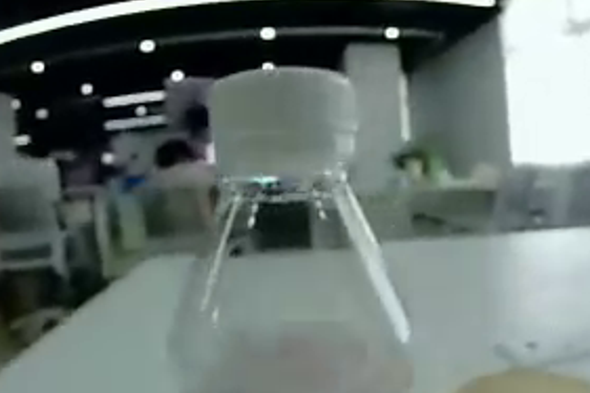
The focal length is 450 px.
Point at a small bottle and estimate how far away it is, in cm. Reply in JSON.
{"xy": [290, 337], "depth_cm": 8.4}
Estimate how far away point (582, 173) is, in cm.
212.7
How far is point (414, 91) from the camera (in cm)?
603.3
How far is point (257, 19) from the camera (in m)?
4.656
